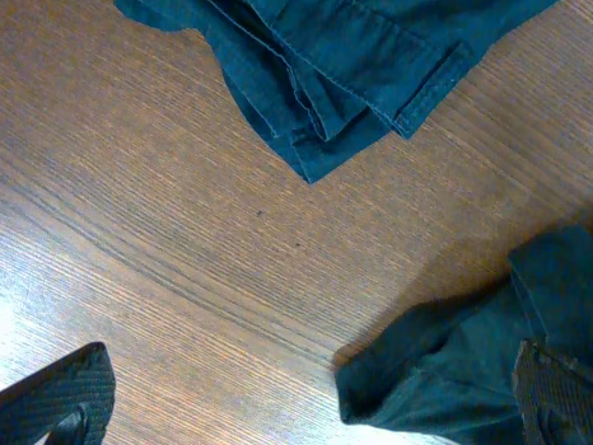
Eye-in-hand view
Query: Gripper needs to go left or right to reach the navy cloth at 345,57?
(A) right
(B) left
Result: (A) right
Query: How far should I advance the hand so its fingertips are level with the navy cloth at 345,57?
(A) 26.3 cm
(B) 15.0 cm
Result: (B) 15.0 cm
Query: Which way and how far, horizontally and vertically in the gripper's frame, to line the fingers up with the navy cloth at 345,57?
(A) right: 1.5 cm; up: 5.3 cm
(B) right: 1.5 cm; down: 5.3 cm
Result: (A) right: 1.5 cm; up: 5.3 cm
